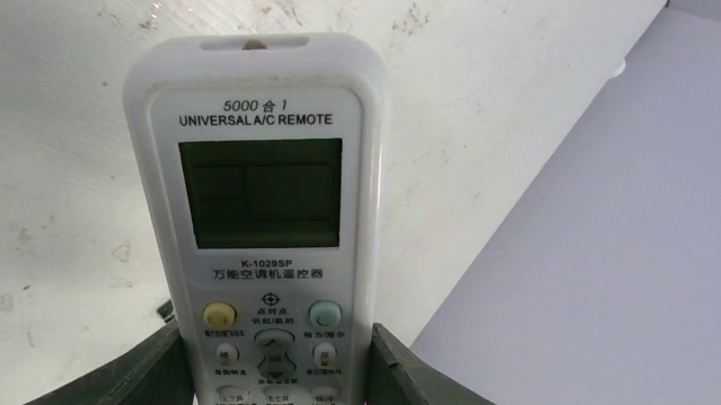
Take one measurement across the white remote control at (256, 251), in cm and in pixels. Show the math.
Real size ≈ 4.6 cm
Endpoints: (160, 251), (376, 251)
Size in pixels = 376 − 160 = 216 px
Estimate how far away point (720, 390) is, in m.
0.66
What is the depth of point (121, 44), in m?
0.19
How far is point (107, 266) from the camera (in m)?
0.26
